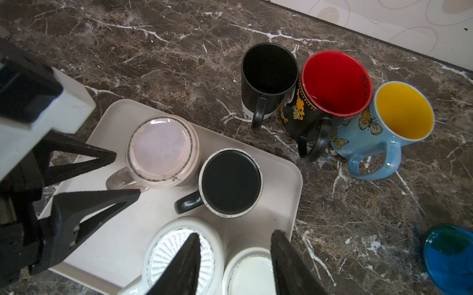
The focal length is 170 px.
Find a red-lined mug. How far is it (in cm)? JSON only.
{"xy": [330, 94], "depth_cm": 31.2}
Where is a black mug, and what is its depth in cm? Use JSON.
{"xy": [230, 176], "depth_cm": 20.4}
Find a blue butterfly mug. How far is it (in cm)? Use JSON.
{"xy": [395, 123], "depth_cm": 27.2}
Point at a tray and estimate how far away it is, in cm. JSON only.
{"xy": [104, 264], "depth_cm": 25.0}
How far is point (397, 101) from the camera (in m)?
0.255
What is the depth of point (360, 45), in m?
0.406
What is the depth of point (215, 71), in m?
0.360
